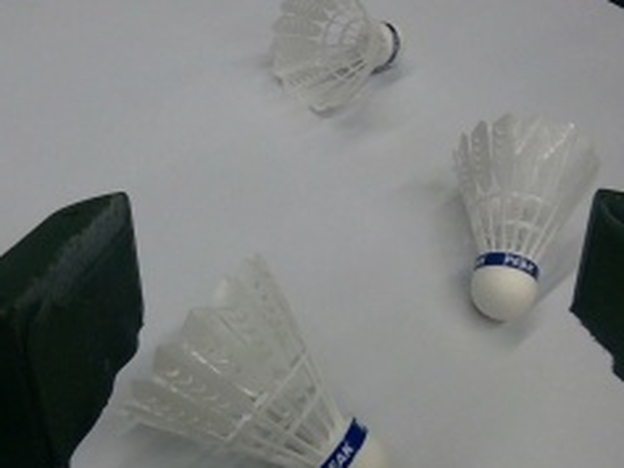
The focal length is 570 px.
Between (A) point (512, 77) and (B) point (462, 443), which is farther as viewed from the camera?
(A) point (512, 77)

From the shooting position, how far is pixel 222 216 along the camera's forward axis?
0.25 m

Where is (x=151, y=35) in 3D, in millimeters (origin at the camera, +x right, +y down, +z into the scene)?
(-95, -117, 340)

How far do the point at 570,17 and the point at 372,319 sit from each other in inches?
13.94

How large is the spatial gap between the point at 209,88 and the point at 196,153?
55 mm

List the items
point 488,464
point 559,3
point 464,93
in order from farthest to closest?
point 559,3
point 464,93
point 488,464

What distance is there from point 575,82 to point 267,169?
0.777ft

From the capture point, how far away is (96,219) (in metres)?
0.09

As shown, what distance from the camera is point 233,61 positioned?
1.102ft

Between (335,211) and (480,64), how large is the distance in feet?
0.60

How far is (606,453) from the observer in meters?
0.21

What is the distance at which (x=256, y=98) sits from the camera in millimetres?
315

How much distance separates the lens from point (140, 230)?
24.1 cm

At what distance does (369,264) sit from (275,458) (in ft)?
0.34

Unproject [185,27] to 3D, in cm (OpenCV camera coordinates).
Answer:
(-7.7, -12.6, 35.2)

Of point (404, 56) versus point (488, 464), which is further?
point (404, 56)

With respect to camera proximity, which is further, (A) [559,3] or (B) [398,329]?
(A) [559,3]

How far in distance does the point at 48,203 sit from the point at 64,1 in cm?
17.1

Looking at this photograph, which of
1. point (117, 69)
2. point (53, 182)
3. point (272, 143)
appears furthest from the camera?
point (117, 69)

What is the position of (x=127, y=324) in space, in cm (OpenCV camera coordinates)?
(-3.0, 1.5, 9.4)

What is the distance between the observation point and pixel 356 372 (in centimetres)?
21.3

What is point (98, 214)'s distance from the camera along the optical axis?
90 millimetres

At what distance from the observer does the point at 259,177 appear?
274 mm
